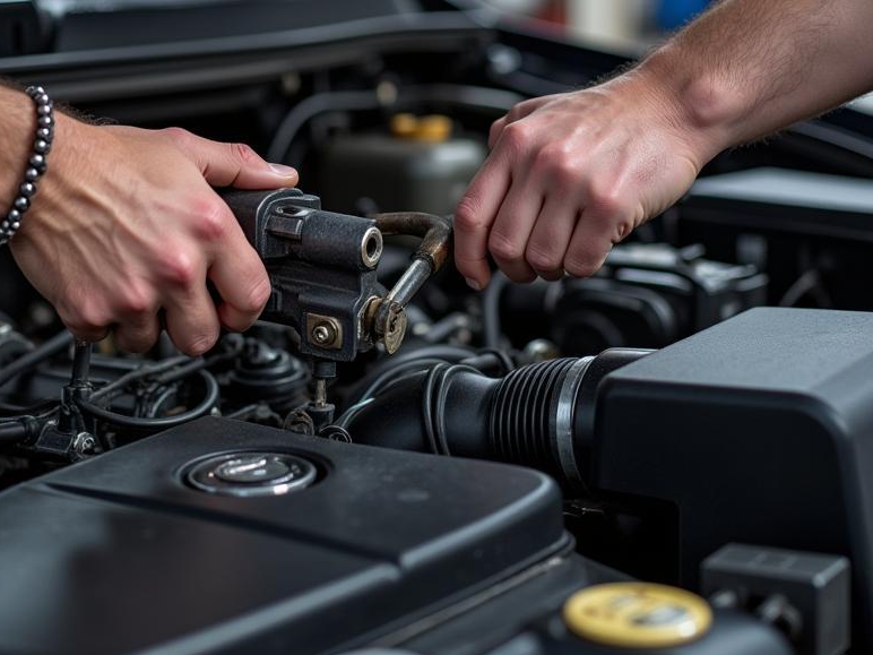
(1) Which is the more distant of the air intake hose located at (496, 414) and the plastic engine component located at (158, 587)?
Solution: Probably the air intake hose.
